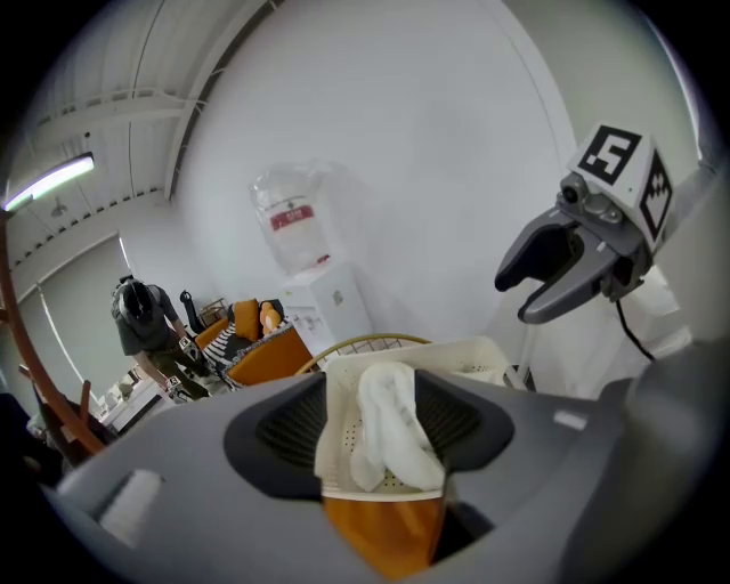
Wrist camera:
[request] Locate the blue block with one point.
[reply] The camera can't see the blue block from here.
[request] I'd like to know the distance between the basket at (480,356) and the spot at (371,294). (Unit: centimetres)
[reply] ~62.5 cm
